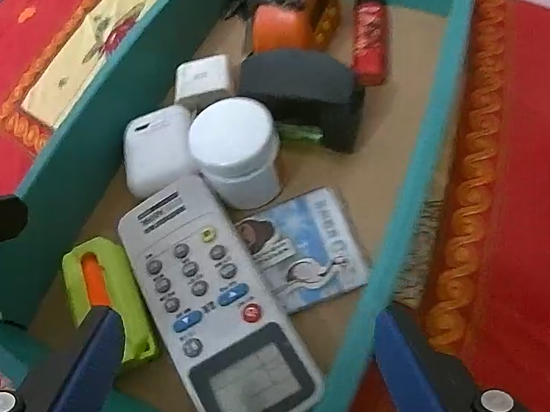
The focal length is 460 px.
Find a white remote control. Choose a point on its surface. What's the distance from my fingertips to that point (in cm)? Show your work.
Where the fingertips would meet: pixel (255, 314), depth ≈ 12.9 cm
White remote control: pixel (248, 372), depth ≈ 19.6 cm
Ahead = object depth - fingertip depth = 19.6 - 12.9 = 6.7 cm
Right of the fingertips ≈ -0.2 cm
Down from the fingertips ≈ 4.7 cm
Distance = √(ahead² + right² + down²) = √(6.7² + (-0.2)² + 4.7²) = 8.2 cm
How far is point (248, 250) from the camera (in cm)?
23.3
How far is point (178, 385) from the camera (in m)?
0.21
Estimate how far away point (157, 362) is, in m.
0.22
